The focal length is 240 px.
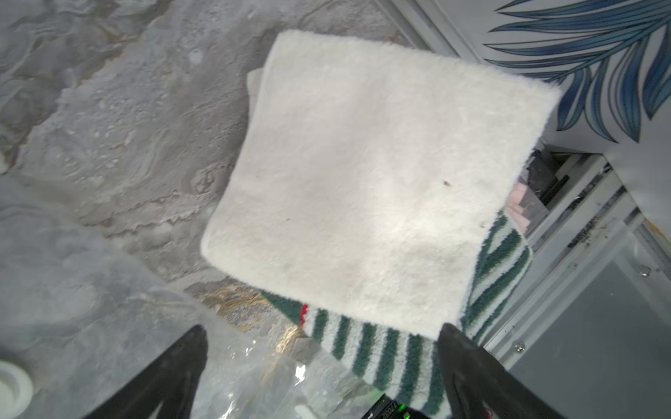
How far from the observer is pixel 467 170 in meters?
0.137

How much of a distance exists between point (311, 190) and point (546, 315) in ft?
0.990

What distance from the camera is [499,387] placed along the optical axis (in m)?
0.063

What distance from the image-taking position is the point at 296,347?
23.6 centimetres

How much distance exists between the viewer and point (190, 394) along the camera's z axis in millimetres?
82

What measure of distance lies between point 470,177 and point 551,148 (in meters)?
0.193

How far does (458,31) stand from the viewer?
221 millimetres

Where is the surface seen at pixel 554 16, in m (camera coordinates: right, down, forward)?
(0.160, -0.126, 0.166)

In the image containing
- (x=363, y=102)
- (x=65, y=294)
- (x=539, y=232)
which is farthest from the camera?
(x=539, y=232)

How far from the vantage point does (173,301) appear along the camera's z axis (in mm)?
216

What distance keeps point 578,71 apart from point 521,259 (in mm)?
145

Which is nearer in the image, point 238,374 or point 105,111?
point 105,111

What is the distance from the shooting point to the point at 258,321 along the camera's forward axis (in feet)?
0.747

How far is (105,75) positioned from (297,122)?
0.567 feet

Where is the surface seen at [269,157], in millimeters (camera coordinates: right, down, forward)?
(-37, -29, 148)

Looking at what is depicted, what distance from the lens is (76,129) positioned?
0.626ft

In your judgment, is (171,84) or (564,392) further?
(564,392)

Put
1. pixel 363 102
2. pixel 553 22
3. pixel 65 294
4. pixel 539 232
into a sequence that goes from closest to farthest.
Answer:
1. pixel 363 102
2. pixel 553 22
3. pixel 65 294
4. pixel 539 232

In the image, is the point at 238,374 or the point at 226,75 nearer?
the point at 226,75

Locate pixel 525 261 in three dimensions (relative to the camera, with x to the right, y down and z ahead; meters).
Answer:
(0.152, 0.039, 0.182)

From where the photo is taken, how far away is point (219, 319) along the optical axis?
0.731ft

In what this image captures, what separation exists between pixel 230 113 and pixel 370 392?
292 mm

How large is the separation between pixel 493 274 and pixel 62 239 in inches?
13.95
